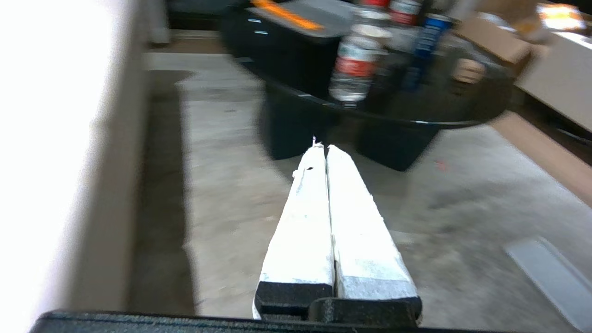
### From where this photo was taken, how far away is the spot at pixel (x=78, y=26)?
73.9 cm.

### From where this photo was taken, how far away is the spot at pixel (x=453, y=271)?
89.5 cm.

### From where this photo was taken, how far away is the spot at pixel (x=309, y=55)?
83.0 cm.

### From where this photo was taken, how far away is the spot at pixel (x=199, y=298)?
74.4 cm.

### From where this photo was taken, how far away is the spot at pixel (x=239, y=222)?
92.0 cm.

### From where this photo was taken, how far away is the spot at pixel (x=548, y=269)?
94.4 cm.

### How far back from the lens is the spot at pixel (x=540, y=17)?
168.2 cm.

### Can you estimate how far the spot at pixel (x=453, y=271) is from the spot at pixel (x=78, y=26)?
122.1 cm.

